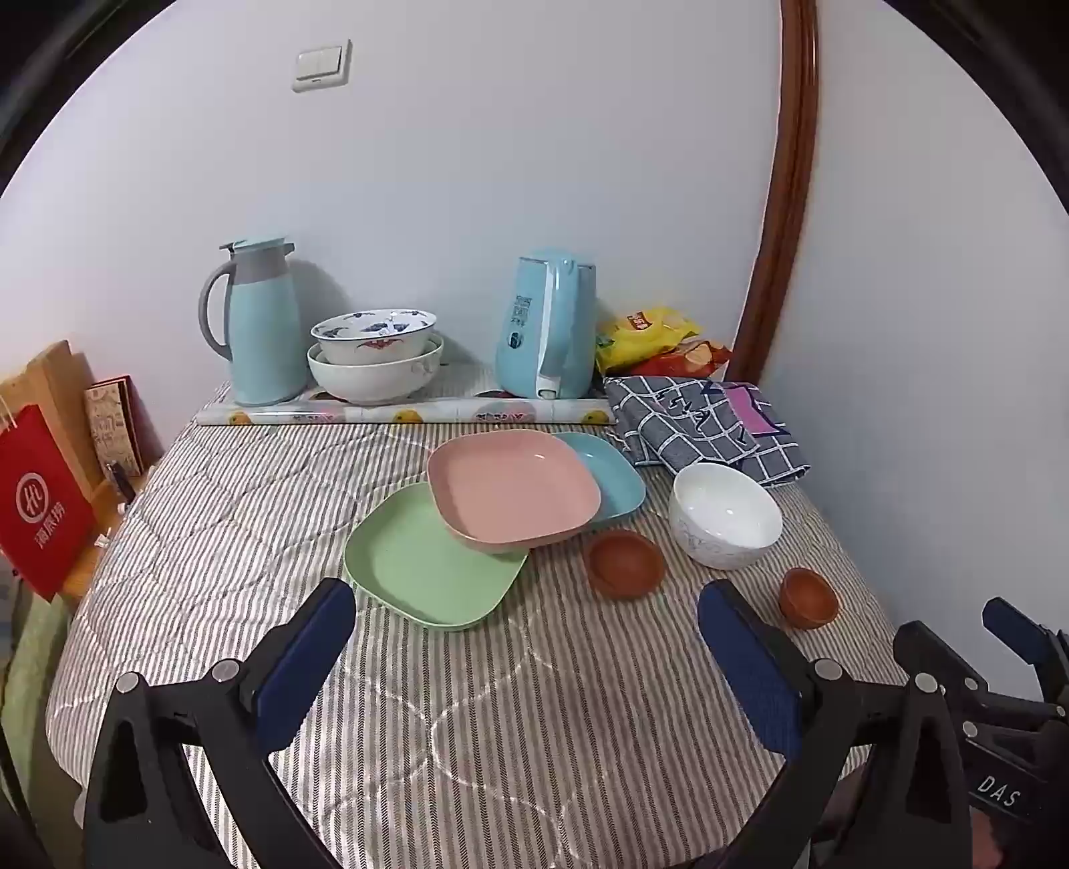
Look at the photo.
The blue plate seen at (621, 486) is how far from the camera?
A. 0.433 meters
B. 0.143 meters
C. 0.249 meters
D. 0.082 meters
A. 0.433 meters
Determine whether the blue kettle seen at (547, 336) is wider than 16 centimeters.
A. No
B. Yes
A. No
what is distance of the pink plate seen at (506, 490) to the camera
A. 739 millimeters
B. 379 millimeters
B. 379 millimeters
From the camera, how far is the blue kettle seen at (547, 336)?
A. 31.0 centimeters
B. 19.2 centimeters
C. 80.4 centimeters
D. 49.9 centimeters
D. 49.9 centimeters
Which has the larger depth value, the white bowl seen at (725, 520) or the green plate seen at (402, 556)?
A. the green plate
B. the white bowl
B. the white bowl
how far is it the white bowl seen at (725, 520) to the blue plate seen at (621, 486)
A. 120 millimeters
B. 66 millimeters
A. 120 millimeters
